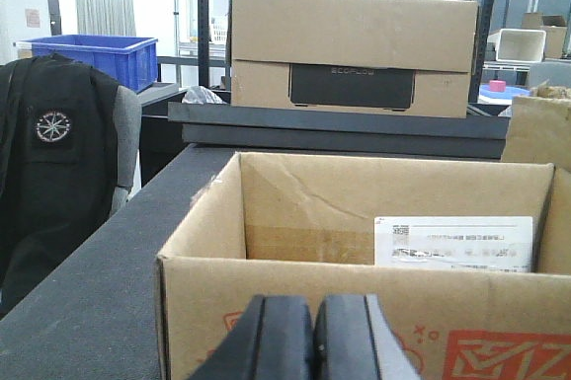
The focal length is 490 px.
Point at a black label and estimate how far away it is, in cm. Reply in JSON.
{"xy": [352, 88], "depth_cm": 97.3}
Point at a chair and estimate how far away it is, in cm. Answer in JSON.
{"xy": [54, 162], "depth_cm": 104.5}
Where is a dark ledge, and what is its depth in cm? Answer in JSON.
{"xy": [336, 121], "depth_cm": 91.0}
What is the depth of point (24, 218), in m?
1.050
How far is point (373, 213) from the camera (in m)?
0.355
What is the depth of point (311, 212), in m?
0.355
